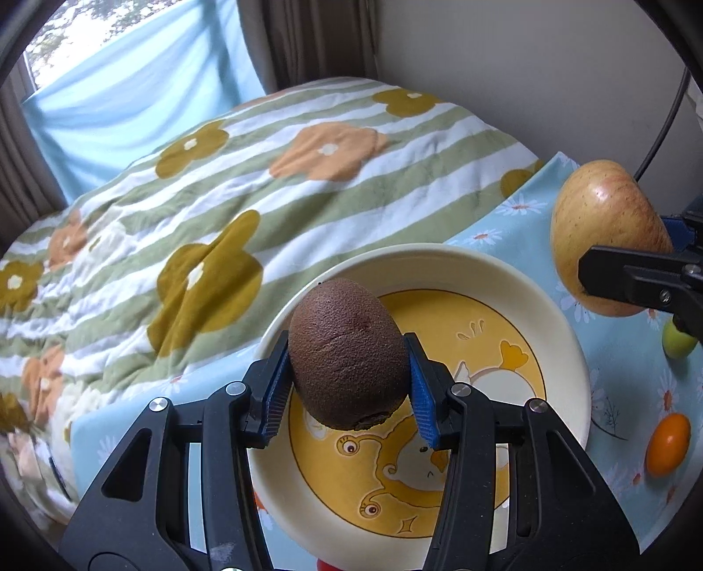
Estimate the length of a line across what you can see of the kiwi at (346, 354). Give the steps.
True size ~ 4.3 cm
Edges: (291, 363), (405, 345)
Apparent size = sqrt((405 - 291)**2 + (363 - 345)**2) = 115 px
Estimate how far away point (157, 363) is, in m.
0.36
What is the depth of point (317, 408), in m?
0.09
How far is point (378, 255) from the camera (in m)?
0.16
